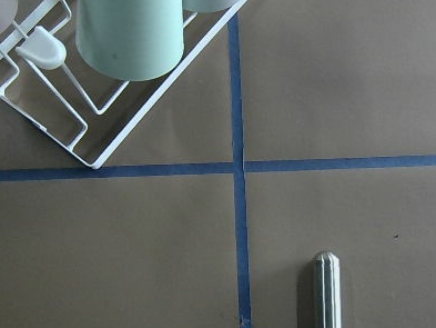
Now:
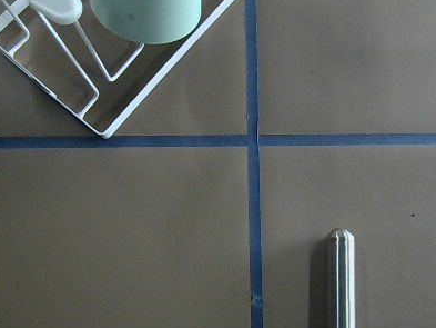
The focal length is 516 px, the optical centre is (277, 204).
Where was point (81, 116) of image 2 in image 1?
[71, 148]
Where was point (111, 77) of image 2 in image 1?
[99, 110]
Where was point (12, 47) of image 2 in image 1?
[3, 83]
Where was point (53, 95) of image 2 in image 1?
[43, 128]
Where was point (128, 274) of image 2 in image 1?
[119, 301]
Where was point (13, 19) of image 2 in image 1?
[3, 57]
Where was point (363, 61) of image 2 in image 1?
[344, 88]
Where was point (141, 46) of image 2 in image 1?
[126, 82]
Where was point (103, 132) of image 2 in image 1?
[93, 164]
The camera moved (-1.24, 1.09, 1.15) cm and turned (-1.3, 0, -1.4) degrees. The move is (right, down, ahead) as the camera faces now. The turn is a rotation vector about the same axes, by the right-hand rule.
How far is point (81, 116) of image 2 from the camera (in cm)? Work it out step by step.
Match in image 1: (71, 148)
Lens distortion: small
Without the rotation = (71, 148) rotated by (1.3, 0, 1.4) degrees = (72, 131)
Shift in y = 131 − 116 = 15 px
Pixels from centre = 131 − 204 = -73 px
Depth = (focal length × move down − pixels from centre × move ahead) / shift = (516 × 1.09 − (-73) × 1.15) / 15 = (562.44 − (-83.95)) / 15 = 646.39 / 15 = 43.1 cm
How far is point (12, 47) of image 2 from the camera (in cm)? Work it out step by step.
Match in image 1: (3, 83)
Lens distortion: small
Without the rotation = (3, 83) rotated by (1.3, 0, 1.4) degrees = (5, 64)
Shift in y = 64 − 47 = 17 px
Pixels from centre = 64 − 204 = -140 px
Depth = (focal length × move down − pixels from centre × move ahead) / shift = (516 × 1.09 − (-140) × 1.15) / 17 = (562.44 − (-161)) / 17 = 723.44 / 17 = 42.6 cm
